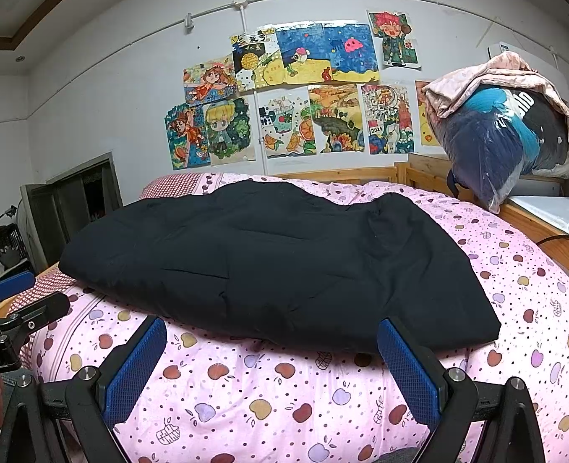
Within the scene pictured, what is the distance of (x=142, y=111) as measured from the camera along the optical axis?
1256 mm

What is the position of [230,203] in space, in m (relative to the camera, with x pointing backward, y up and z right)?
(-0.326, 0.035, -0.068)

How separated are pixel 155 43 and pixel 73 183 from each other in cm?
121.6

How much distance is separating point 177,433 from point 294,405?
0.10 m

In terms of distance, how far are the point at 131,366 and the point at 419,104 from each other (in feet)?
4.83

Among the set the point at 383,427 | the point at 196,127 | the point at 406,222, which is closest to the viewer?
the point at 383,427

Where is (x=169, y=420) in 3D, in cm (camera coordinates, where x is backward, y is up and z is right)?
(-15.9, -15.8, -9.5)

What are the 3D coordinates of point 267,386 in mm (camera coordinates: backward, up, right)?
(-199, -136, -14)

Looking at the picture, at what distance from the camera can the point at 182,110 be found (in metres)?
1.24

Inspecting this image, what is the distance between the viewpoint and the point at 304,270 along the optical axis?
223 millimetres

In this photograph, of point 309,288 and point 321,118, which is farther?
point 321,118

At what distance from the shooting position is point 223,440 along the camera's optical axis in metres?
0.15

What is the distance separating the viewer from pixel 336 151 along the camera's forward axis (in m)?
1.25

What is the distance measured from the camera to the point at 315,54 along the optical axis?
42.72 inches

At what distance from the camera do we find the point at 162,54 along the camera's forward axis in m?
1.13

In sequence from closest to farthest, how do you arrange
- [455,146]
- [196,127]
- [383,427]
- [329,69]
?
1. [383,427]
2. [455,146]
3. [329,69]
4. [196,127]

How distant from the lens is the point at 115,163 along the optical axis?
1.38m

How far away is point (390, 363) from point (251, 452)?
15.1 cm

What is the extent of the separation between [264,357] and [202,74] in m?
1.41

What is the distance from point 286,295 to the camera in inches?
8.30

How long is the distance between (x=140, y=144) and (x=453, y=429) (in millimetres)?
1677

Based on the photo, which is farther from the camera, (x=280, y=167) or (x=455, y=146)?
(x=280, y=167)

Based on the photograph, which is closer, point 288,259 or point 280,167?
point 288,259
